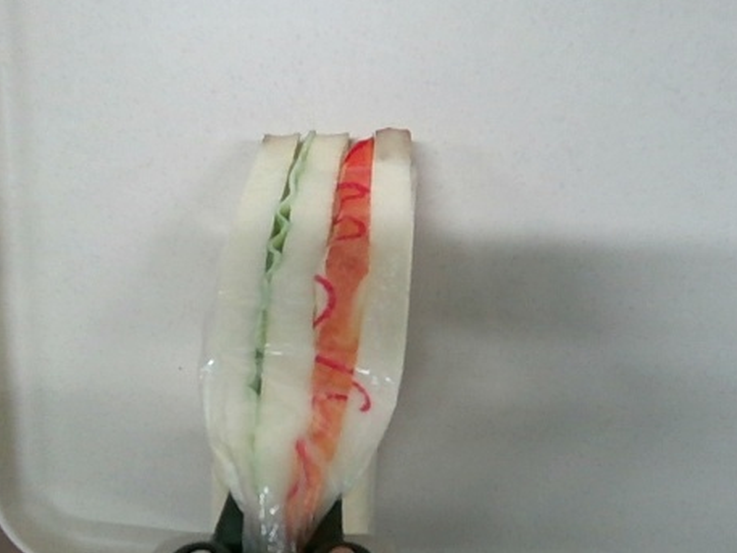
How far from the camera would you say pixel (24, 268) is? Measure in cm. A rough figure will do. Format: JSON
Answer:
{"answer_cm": 22}
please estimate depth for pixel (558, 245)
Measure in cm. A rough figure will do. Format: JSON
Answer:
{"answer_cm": 21}
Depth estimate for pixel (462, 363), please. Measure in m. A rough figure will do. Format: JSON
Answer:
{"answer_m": 0.22}
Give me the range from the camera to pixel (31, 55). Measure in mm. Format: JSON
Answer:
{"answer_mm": 206}
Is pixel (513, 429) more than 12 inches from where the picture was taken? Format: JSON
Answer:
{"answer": false}
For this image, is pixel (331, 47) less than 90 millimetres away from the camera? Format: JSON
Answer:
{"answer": false}
